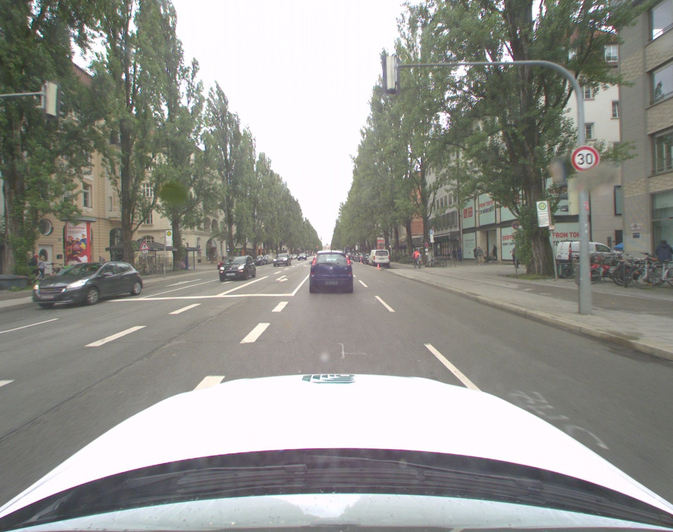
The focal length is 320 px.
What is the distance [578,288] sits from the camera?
1205cm

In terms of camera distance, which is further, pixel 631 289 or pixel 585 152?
pixel 631 289

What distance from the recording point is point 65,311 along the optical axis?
31.7 ft

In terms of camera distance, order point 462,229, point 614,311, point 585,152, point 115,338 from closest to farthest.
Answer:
point 115,338 → point 585,152 → point 614,311 → point 462,229

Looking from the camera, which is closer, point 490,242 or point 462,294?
point 462,294

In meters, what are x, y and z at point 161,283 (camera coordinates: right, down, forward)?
(-10.68, 1.08, 19.27)

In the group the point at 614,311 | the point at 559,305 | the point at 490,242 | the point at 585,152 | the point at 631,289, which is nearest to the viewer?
the point at 585,152

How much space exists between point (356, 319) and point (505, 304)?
14.6ft

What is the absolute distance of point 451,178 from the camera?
20.2 meters

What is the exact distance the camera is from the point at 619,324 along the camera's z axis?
6.55 m

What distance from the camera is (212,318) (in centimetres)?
766

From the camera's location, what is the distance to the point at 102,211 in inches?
1280

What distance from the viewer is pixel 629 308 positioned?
831cm

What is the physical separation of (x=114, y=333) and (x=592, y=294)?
13380mm

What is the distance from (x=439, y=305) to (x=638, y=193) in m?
17.4

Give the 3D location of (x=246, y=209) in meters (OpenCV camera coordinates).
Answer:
(-15.02, -9.32, 52.44)

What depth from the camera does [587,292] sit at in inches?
434

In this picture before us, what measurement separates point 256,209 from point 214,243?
14.4 metres

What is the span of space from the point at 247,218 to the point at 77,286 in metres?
55.3

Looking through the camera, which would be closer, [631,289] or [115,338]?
[115,338]

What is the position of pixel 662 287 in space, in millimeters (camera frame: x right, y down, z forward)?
(11085, 707, 11557)

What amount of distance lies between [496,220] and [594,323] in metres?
30.0

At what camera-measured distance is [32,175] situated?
15507 mm
